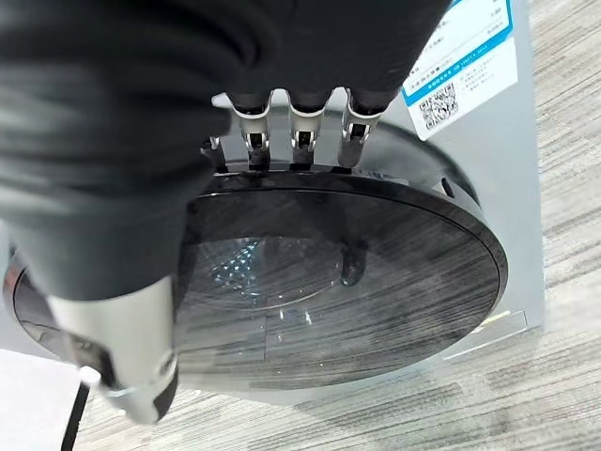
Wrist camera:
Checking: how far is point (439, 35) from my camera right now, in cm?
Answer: About 16.1 centimetres.
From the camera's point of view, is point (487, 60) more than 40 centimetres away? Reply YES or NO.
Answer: NO.
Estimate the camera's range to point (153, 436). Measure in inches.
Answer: About 33.5 inches.
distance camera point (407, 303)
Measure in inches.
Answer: About 9.0 inches.
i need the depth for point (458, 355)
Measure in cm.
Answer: About 52.1 centimetres.
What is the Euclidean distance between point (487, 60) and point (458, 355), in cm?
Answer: About 50.0 centimetres.
